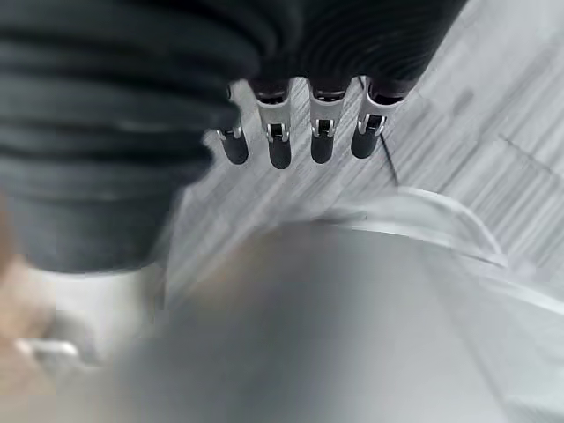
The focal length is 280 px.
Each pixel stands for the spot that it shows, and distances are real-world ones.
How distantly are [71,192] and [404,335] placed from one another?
0.203 m

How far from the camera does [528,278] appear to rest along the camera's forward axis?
1.884ft

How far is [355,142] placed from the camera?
5.91 inches

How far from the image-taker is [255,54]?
0.061 m

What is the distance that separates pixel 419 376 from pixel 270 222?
18.87 inches

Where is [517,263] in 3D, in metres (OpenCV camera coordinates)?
(0.519, 0.080, 0.577)

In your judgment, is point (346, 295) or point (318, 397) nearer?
point (318, 397)

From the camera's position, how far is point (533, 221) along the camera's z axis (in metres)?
0.578

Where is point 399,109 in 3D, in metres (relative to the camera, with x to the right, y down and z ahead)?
(0.287, -0.252, 0.610)

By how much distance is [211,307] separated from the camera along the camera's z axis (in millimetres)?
187

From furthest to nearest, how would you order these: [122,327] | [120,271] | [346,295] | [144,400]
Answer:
[346,295] > [144,400] > [122,327] > [120,271]

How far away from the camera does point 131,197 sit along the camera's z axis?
6.4cm

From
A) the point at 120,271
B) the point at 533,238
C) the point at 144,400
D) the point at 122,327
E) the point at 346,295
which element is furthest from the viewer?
the point at 533,238

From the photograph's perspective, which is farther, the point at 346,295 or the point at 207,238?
the point at 207,238

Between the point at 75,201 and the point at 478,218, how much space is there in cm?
71.7

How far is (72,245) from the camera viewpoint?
0.227 ft

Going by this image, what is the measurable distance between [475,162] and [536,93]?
0.199 metres

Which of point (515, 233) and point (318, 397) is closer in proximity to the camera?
point (318, 397)

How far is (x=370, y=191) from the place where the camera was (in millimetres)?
610

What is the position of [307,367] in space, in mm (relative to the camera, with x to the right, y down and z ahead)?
(19, 67, 131)

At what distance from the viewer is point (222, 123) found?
7.3 centimetres

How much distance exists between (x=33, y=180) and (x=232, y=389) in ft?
0.476

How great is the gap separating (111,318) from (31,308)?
7.1cm
